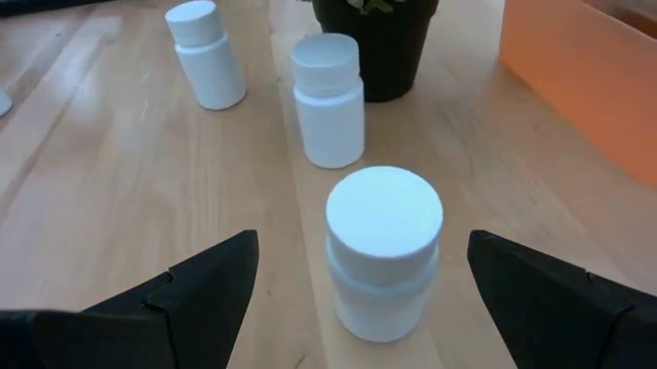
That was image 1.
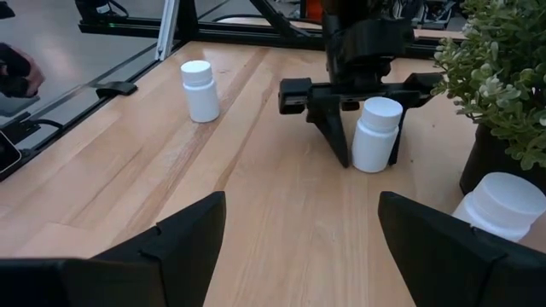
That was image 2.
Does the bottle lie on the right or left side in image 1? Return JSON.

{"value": "left"}

